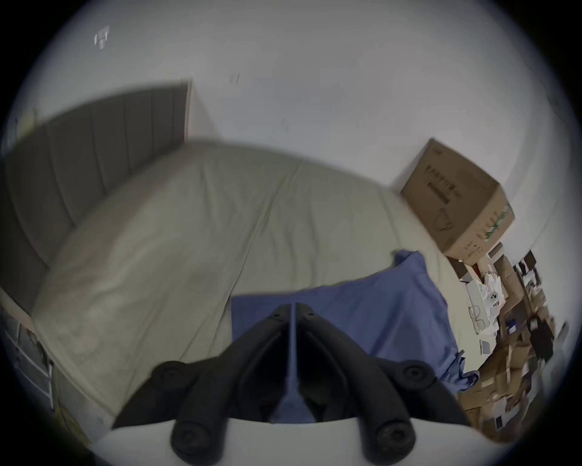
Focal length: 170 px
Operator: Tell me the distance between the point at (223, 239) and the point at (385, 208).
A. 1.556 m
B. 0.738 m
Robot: B. 0.738 m
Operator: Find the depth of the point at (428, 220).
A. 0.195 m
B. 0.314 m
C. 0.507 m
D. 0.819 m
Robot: D. 0.819 m
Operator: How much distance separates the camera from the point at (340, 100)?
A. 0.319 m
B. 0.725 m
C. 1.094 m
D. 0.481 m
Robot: B. 0.725 m
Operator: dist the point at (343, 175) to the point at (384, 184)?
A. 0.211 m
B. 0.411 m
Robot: B. 0.411 m
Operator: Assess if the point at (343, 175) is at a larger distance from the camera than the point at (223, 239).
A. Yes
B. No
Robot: A. Yes
